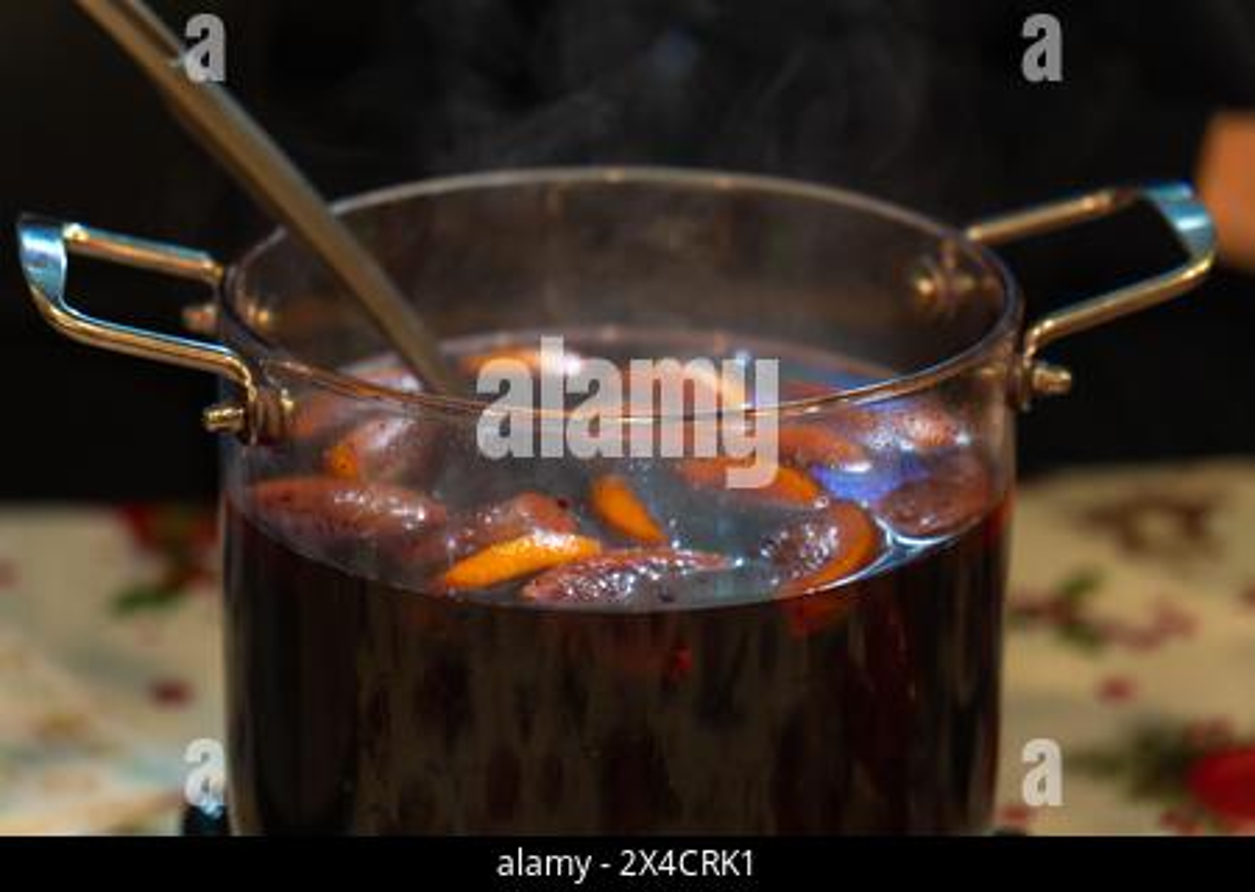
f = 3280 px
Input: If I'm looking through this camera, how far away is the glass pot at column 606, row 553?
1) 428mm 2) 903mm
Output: 2
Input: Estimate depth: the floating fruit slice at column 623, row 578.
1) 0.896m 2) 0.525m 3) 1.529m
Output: 1
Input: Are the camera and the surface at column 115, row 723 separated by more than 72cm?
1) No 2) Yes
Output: 2
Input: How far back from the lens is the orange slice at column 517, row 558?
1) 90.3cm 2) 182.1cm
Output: 1
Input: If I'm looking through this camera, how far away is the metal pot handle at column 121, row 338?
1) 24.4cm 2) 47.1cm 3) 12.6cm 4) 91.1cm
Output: 4
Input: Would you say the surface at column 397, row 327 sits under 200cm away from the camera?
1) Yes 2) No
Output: 1
